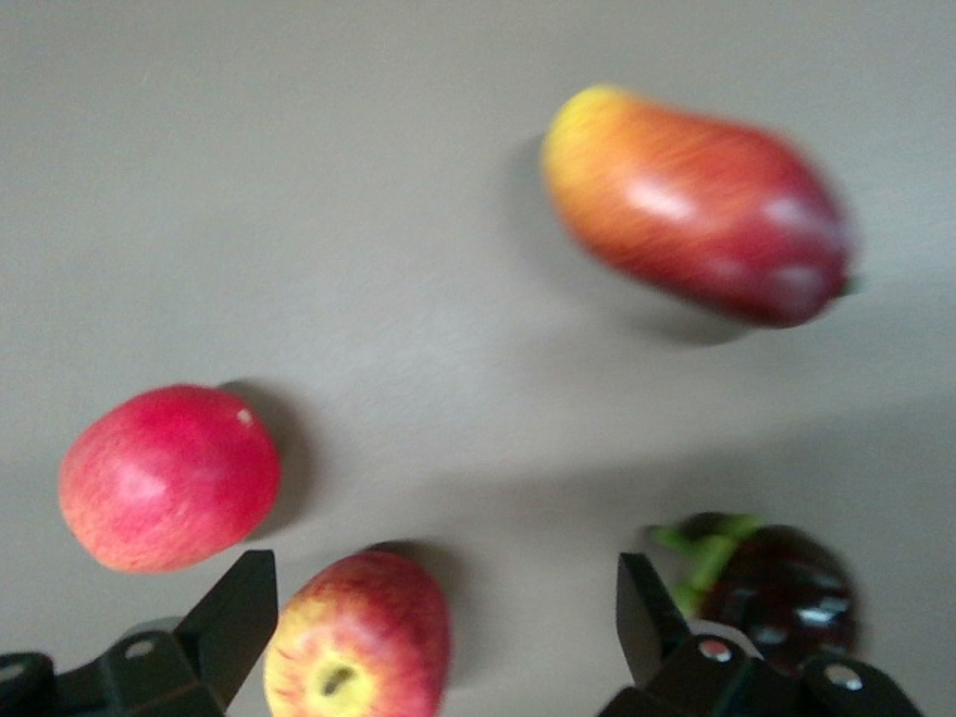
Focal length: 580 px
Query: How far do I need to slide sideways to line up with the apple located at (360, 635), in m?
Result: left: 0.033
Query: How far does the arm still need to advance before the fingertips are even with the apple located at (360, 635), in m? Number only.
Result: 0.036
